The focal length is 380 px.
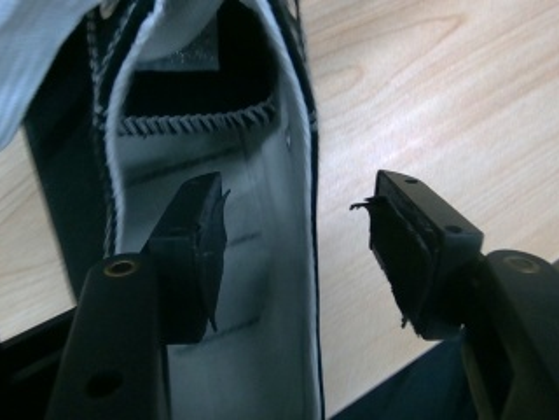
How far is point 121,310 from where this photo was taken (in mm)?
61

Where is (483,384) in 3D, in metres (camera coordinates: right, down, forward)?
(0.037, 0.032, 0.070)

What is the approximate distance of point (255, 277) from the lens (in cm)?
13.9

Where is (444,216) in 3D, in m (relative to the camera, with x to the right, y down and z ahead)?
(0.035, 0.001, 0.082)

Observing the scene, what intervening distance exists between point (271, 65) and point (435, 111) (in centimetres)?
7.9

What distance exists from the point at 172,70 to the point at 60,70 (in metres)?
0.030

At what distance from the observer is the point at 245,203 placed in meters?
0.131

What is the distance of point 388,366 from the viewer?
0.172 meters

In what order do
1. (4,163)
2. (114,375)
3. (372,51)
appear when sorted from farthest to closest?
(372,51)
(4,163)
(114,375)

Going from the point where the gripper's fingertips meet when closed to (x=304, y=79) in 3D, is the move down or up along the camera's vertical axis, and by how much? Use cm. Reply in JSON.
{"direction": "up", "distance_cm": 4.9}

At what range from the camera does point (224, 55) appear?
4.45 inches

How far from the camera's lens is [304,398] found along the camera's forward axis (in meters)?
0.152

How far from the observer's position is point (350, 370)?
16.7 cm

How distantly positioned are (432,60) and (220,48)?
0.296ft

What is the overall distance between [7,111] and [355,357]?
0.157 metres

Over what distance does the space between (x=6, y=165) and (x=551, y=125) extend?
0.221m

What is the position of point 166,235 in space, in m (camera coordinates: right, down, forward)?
(-0.022, 0.005, 0.074)

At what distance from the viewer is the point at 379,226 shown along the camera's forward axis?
4.13 inches

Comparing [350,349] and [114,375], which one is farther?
[350,349]

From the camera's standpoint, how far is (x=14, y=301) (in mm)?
127

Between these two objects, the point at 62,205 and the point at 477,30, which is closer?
the point at 62,205

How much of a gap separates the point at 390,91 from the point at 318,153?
0.038 meters

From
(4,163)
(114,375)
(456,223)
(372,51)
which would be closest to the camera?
(114,375)

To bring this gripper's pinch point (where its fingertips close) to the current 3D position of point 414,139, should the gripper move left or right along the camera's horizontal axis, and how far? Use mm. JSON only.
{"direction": "right", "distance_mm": 48}

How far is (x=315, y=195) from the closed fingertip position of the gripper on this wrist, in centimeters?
3.6

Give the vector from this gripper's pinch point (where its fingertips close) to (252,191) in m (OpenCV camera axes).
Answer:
(-0.017, -0.008, 0.019)

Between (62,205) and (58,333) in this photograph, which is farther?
(62,205)
